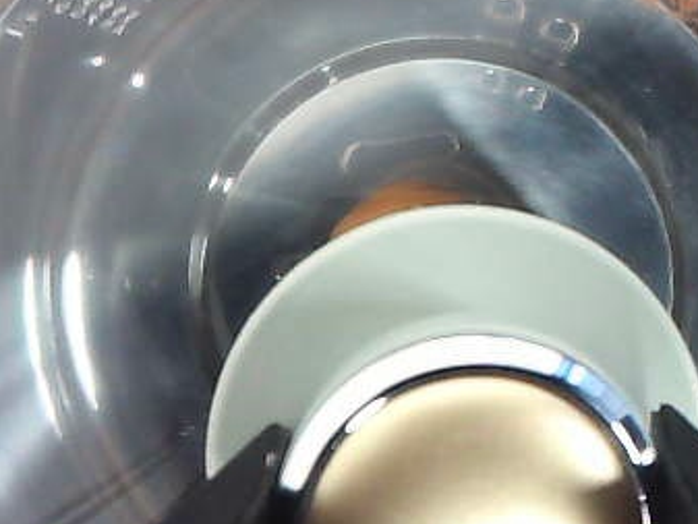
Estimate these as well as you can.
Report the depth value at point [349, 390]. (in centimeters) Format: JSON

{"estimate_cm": 10.5}

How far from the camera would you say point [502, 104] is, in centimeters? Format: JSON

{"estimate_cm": 25.4}

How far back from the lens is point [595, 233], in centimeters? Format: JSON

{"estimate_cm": 25.8}

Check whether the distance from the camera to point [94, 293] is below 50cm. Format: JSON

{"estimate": true}

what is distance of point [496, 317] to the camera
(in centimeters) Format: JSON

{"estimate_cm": 11.3}

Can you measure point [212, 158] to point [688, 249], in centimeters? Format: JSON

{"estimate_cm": 13.1}

